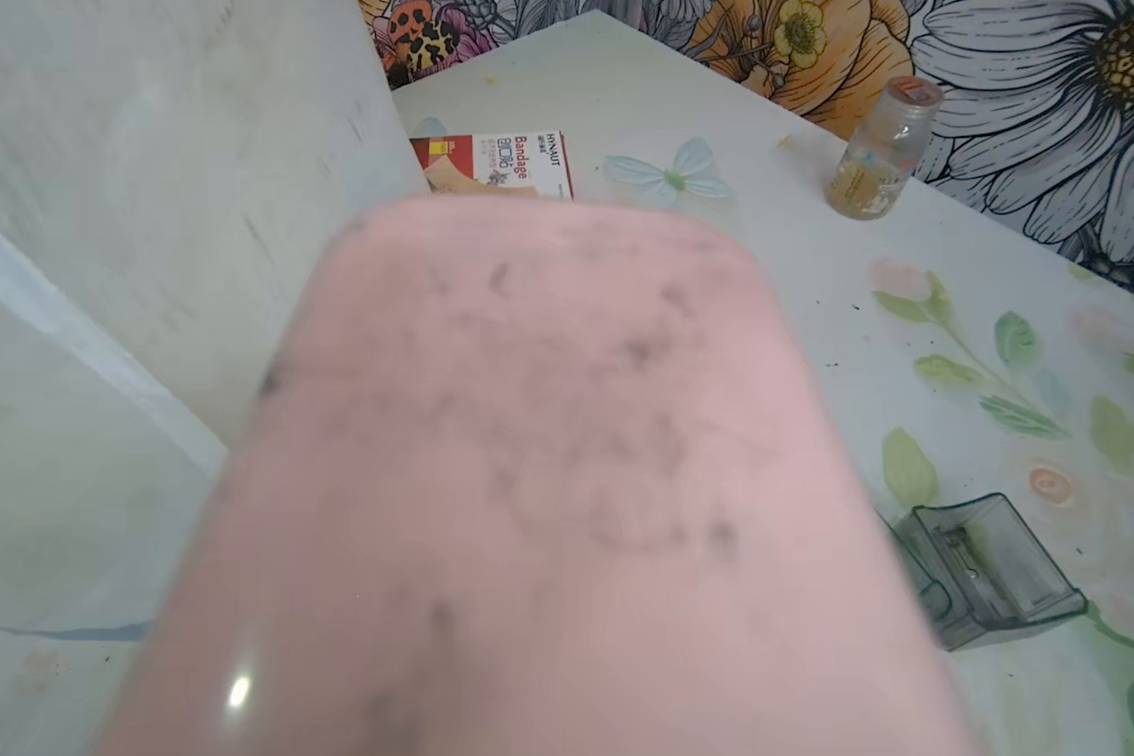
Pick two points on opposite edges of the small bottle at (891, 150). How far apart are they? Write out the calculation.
Actual size ≈ 5.3 cm
Edge pixels: (854, 132), (919, 164)
Size in pixels = √((919 - 854)² + (164 - 132)²) = 72 px
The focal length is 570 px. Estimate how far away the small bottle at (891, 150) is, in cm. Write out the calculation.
Distance = focal length · actual size / size in pixels = 570 · 5.3 / 72 = 42.0 cm
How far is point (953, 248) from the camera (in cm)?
46.0
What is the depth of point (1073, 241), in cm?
49.2
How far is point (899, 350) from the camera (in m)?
0.403
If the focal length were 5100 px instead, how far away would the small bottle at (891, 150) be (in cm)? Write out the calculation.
Distance = focal length · actual size / size in pixels = 5100 · 5.3 / 72 = 375.4 cm
